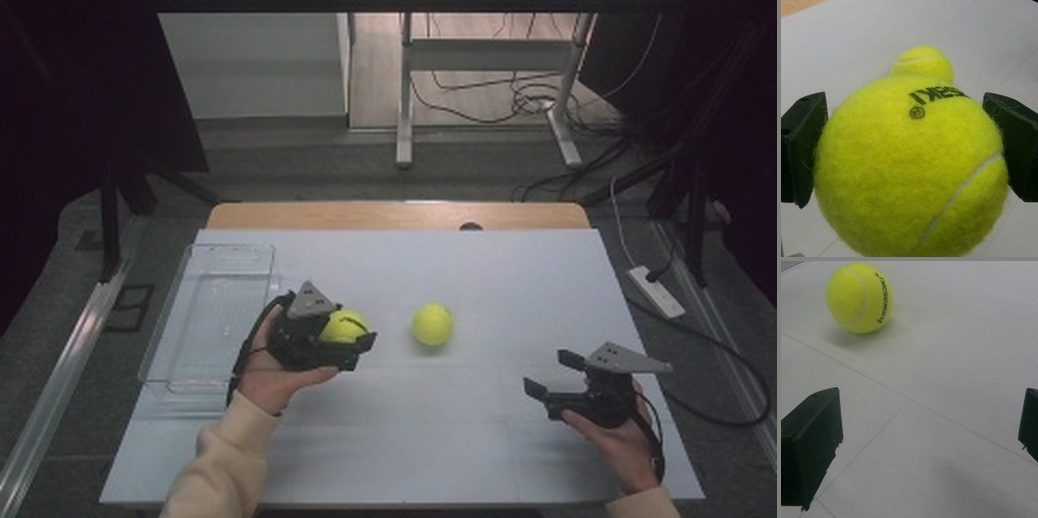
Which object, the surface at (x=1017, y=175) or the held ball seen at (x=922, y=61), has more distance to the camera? held ball seen at (x=922, y=61)
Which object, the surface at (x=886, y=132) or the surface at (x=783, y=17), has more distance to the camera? surface at (x=783, y=17)
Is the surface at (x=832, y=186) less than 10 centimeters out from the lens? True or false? true
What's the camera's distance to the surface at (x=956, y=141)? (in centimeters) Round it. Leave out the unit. 7
